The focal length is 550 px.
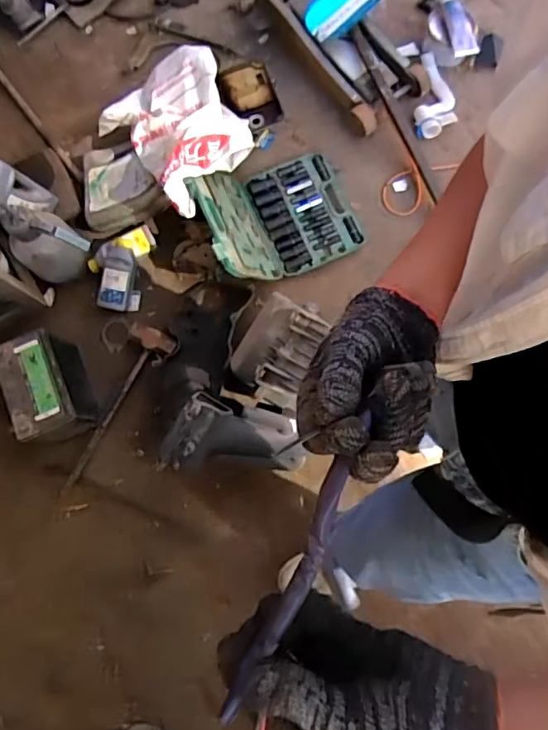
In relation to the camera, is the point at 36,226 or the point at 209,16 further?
the point at 209,16

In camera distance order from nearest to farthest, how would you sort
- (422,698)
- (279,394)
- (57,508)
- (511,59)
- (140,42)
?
(511,59) → (422,698) → (279,394) → (57,508) → (140,42)

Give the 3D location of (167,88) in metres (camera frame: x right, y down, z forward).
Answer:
(-0.278, -0.738, 1.401)

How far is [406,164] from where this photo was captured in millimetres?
1508

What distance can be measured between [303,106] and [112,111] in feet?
1.749

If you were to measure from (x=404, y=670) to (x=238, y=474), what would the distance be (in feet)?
3.425

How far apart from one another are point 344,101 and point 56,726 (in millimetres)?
1731

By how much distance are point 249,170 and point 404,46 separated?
615 millimetres

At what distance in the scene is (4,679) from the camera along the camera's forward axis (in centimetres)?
139.1

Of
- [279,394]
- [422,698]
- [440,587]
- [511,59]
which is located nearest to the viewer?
[511,59]

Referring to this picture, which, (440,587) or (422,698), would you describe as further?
(440,587)

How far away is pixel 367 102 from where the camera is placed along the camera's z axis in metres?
1.515

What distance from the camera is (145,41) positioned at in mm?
1643

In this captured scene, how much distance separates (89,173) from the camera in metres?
1.478

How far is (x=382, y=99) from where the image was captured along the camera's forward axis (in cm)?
152.6

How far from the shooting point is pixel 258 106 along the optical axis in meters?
1.536

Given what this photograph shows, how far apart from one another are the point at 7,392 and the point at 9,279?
0.831ft

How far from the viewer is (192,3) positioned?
5.444ft

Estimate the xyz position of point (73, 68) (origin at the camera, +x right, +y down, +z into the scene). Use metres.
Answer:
(-0.621, -0.936, 1.668)

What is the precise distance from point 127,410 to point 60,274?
1.296ft

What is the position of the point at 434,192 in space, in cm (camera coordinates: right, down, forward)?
(46.7, -50.7, 150.3)

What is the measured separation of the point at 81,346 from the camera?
1.484 meters

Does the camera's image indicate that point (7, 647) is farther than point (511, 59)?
Yes
